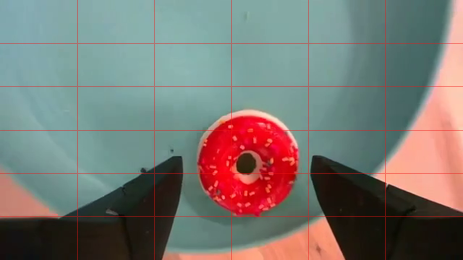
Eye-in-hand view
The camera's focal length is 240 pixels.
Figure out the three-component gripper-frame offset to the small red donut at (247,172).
0.1 inches to the left / 0.1 inches down / 0.1 inches forward
